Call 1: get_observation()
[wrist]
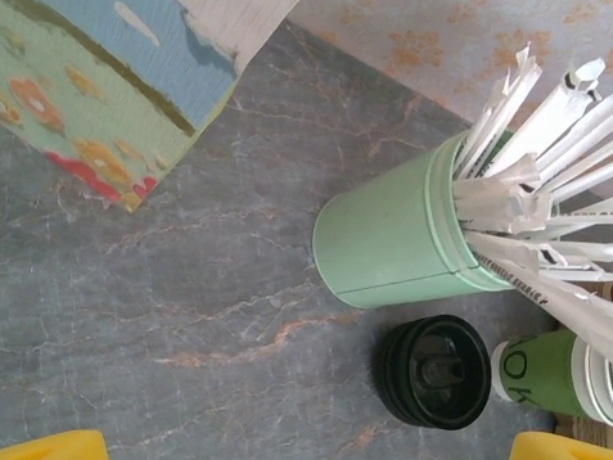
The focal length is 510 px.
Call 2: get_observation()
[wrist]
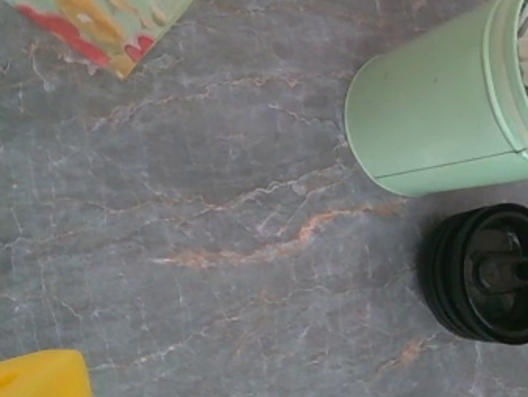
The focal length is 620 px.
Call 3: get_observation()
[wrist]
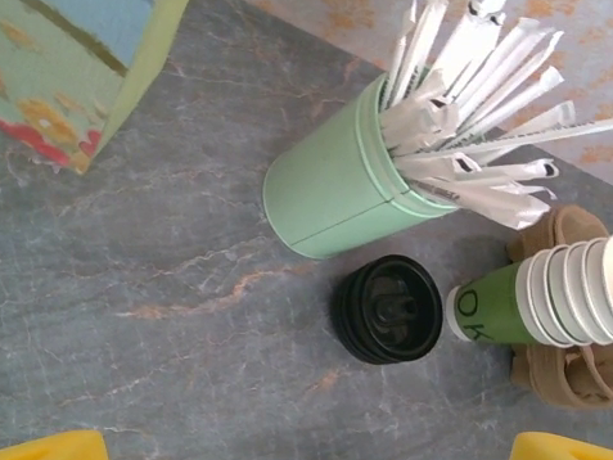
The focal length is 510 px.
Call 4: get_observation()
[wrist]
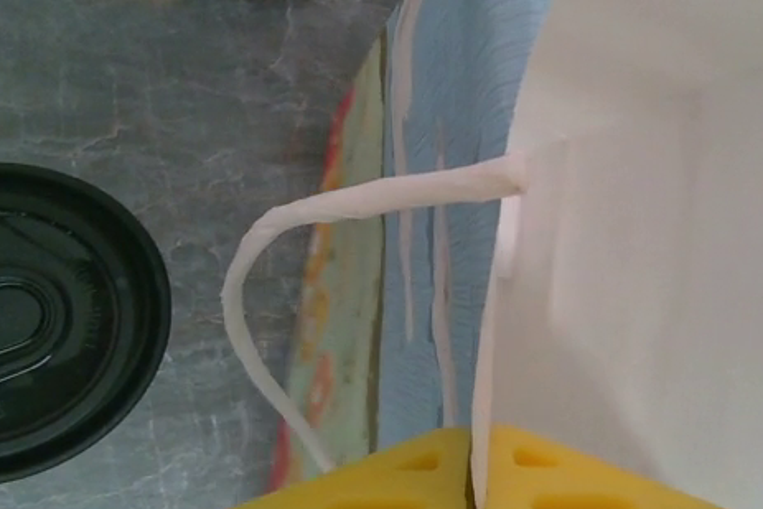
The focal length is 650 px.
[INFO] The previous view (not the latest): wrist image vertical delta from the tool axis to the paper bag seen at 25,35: Up: 67 millimeters
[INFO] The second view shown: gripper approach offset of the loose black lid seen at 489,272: 264 millimeters
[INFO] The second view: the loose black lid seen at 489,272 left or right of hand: Right
